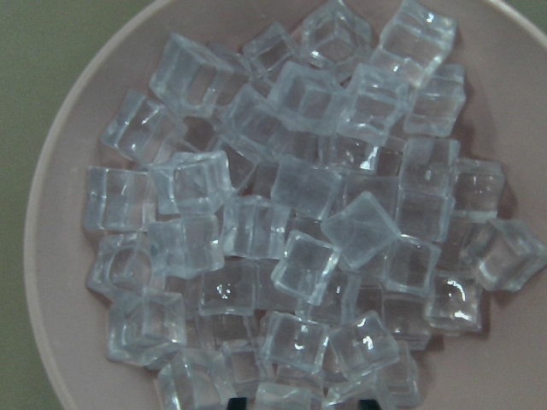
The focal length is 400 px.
**Question:** i wonder if the ice near (255, 221) is wider than 3.7 cm
A: Yes
B: No
**Answer:** B: No

